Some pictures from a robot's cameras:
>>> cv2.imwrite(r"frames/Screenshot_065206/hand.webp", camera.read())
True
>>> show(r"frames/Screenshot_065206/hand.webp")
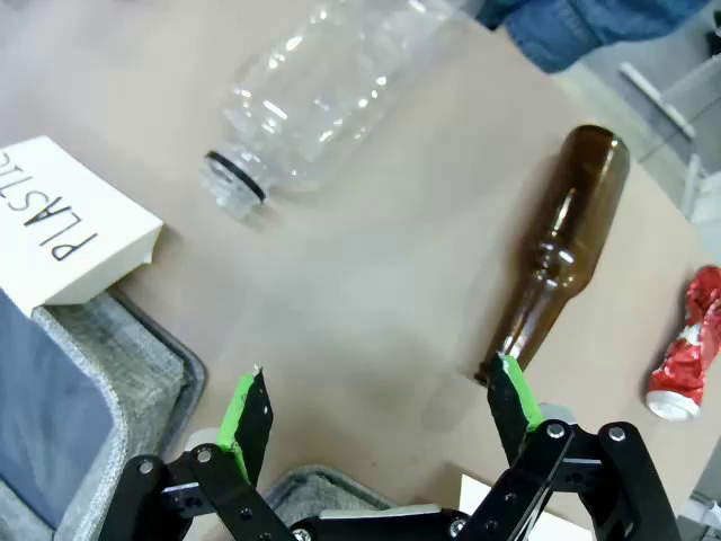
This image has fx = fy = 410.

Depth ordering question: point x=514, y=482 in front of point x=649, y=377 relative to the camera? Yes
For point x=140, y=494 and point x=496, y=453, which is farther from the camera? Point x=496, y=453
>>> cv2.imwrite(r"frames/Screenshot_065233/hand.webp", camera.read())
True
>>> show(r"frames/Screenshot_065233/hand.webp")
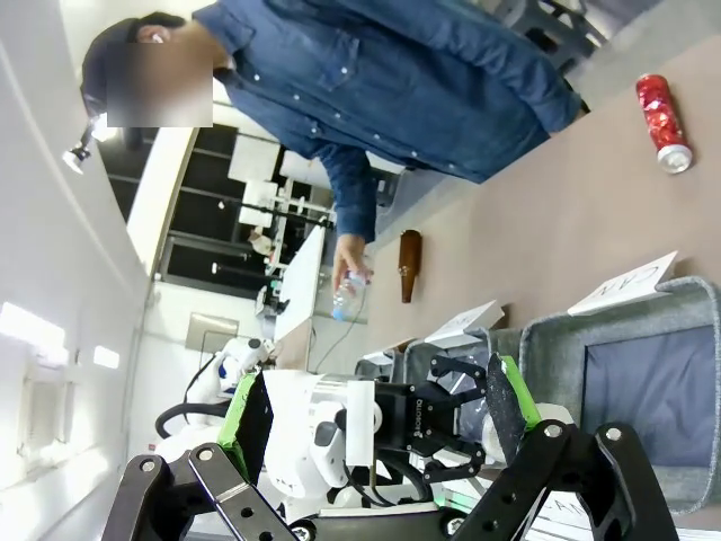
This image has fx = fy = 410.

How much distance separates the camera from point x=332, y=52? 59.5 cm
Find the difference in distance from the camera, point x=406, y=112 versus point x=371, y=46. 9.3 cm
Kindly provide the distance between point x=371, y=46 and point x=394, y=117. 14.4 cm
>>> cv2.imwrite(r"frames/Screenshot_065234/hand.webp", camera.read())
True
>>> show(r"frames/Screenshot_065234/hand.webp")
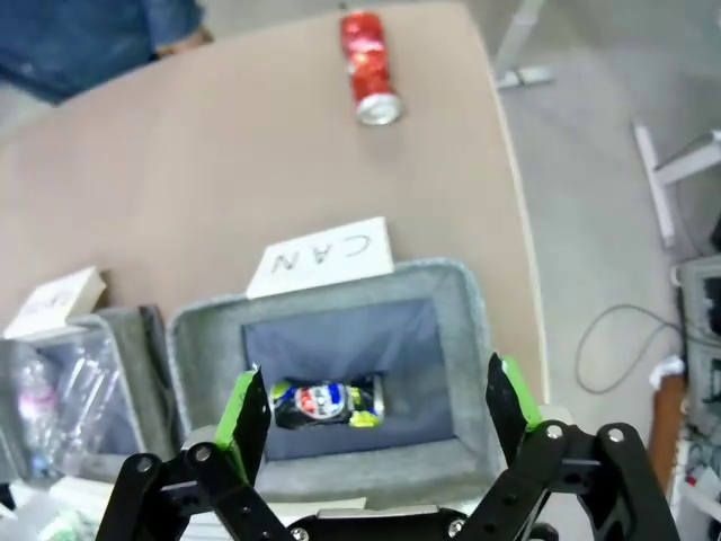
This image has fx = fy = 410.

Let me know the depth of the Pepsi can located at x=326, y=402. 33.9 cm
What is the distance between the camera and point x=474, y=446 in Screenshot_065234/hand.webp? 33.4 cm
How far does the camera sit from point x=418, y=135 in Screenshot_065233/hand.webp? 73.0 cm
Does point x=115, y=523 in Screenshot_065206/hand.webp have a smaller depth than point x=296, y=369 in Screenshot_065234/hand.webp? Yes
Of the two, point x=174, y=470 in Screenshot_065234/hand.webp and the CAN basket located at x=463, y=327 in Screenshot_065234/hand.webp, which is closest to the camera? Point x=174, y=470 in Screenshot_065234/hand.webp
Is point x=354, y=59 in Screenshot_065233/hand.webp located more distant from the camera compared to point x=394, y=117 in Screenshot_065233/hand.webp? No
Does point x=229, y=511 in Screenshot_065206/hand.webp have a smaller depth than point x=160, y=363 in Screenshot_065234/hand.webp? Yes
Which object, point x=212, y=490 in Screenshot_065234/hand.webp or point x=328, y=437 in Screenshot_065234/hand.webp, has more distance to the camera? Point x=328, y=437 in Screenshot_065234/hand.webp
